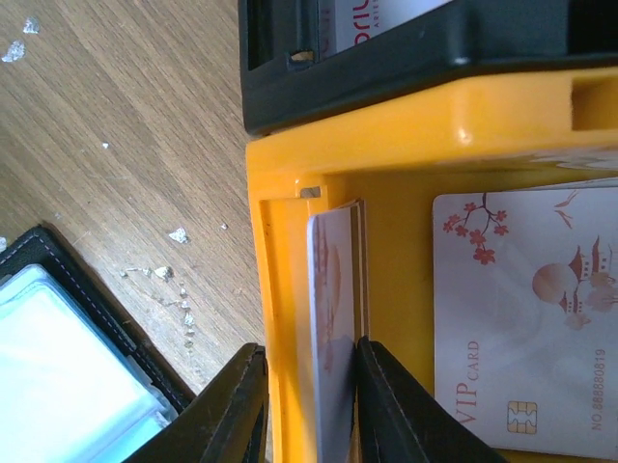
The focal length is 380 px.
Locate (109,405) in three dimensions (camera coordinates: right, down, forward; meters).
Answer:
(-0.073, 0.062, 0.135)

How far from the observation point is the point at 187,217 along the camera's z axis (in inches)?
5.27

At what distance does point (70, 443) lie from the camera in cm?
13.8

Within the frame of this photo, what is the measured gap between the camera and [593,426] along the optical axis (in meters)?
0.119

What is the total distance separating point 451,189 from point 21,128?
0.489ft

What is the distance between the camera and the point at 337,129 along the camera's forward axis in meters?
0.063

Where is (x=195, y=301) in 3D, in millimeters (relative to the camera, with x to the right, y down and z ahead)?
(-42, 25, 138)

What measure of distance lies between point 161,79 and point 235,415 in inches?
4.37

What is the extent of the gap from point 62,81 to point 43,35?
0.63 inches

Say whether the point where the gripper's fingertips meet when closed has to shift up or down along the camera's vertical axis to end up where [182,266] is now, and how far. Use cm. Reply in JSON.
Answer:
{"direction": "up", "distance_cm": 2.1}

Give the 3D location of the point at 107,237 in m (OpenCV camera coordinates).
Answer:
(-0.074, 0.002, 0.137)

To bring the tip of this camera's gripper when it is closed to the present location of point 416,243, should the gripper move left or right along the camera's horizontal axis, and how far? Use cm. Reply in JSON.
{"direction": "right", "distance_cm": 3.3}

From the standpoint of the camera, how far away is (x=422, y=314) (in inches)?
4.84

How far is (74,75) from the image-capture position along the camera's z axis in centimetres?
13.0

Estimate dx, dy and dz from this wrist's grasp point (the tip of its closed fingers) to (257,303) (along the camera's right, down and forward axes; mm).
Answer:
(-20, -7, 41)

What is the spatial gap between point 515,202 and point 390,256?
40mm

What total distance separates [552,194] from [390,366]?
0.075 metres

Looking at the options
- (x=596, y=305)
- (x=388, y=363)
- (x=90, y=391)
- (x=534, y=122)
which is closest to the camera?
(x=534, y=122)

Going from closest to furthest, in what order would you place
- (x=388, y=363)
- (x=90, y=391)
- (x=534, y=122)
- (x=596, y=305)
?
(x=534, y=122)
(x=388, y=363)
(x=596, y=305)
(x=90, y=391)

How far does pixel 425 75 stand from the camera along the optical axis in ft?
0.166

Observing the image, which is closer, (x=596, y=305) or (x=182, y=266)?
(x=596, y=305)

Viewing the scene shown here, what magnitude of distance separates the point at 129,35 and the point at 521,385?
0.174 metres

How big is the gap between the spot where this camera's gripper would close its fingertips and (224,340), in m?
0.055

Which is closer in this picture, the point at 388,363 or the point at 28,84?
the point at 388,363

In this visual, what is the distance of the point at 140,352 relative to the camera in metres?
0.139

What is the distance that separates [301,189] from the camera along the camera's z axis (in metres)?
0.072

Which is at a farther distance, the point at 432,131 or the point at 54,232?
the point at 54,232
